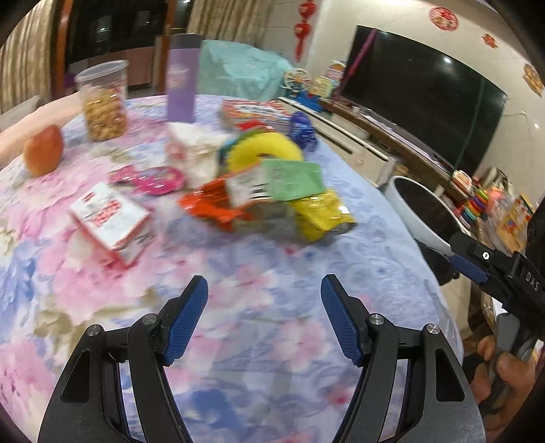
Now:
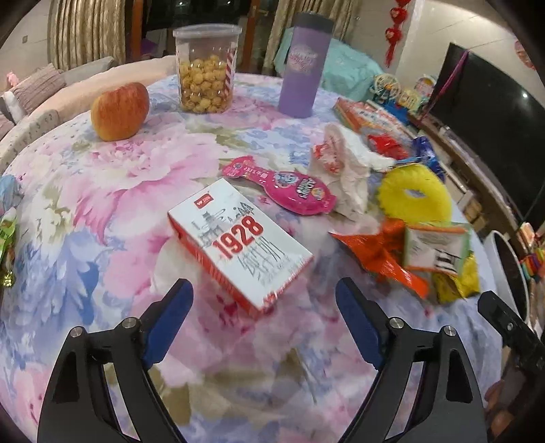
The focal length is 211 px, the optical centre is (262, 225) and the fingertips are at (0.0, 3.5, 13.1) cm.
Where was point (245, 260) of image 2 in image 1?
[108, 226]
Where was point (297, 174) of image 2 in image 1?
[159, 168]
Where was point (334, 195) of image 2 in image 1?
[184, 175]
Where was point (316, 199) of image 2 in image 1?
[168, 181]
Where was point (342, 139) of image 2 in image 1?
[172, 131]
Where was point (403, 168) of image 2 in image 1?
[245, 138]
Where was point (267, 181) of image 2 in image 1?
[137, 178]
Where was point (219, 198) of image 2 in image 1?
[98, 193]
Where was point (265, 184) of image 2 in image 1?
[135, 181]
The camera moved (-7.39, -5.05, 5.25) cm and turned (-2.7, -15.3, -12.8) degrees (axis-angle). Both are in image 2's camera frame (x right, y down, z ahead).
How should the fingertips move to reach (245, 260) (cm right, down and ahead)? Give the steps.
Match in image 1: (108, 226)
Lens distortion: too large to triangulate
Depth ≈ 11.5 cm
Right of the camera = (x - centre x) * depth / focal length = (245 - 262) * 11.5 / 211 = -0.9 cm
Down from the camera = (y - centre y) * depth / focal length = (260 - 225) * 11.5 / 211 = 1.9 cm
Offset = (right, down, depth) - fingertips = (-0.9, 1.9, 11.5) - (0.0, 3.5, 13.1) = (-0.9, -1.6, -1.6) cm
Between the fingers? no
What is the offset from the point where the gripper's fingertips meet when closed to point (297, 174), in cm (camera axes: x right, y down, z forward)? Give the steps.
Match in image 1: (159, 168)
Lens distortion: too large to triangulate
Depth ≈ 18.2 cm
Right of the camera = (x - centre x) * depth / focal length = (297 - 262) * 18.2 / 211 = 3.0 cm
Down from the camera = (y - centre y) * depth / focal length = (174 - 225) * 18.2 / 211 = -4.4 cm
Offset = (right, down, depth) - fingertips = (3.0, -4.4, 18.2) - (0.0, 3.5, 13.1) = (3.0, -7.9, 5.1) cm
Between the fingers? no
